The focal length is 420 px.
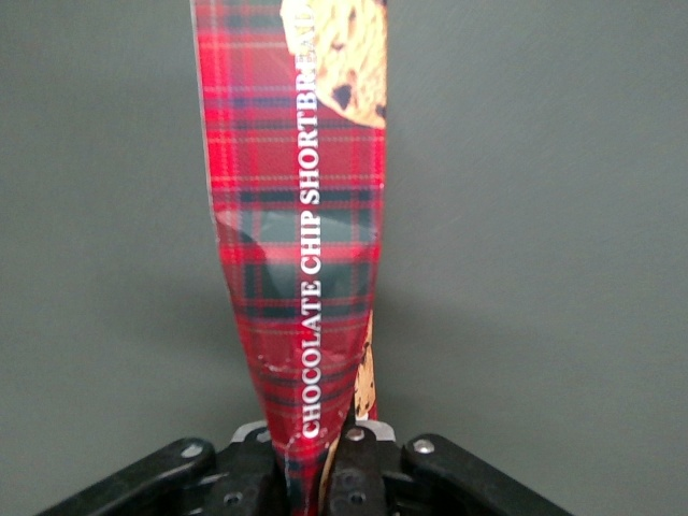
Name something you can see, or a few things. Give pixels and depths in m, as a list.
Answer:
- red cookie box (305, 270): 0.079 m

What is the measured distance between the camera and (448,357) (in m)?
0.159

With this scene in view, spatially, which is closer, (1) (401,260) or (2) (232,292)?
(2) (232,292)

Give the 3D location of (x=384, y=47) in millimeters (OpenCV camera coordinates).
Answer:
(7, -39, 75)

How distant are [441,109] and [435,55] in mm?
17

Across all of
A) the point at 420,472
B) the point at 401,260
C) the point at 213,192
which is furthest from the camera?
the point at 401,260

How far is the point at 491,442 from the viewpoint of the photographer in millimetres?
166

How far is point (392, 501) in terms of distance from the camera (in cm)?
10.4

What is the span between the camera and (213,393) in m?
0.166

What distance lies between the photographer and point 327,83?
72 mm

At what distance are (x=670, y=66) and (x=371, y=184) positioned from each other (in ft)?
0.424

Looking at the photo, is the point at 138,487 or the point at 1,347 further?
the point at 1,347

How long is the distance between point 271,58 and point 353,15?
16 mm

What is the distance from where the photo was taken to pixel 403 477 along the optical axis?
0.343ft

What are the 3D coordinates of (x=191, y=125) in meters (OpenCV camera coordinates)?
(-0.055, -0.049, 0.147)

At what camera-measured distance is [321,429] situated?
0.295ft

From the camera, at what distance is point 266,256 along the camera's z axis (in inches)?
3.06

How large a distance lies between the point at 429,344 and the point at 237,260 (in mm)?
100
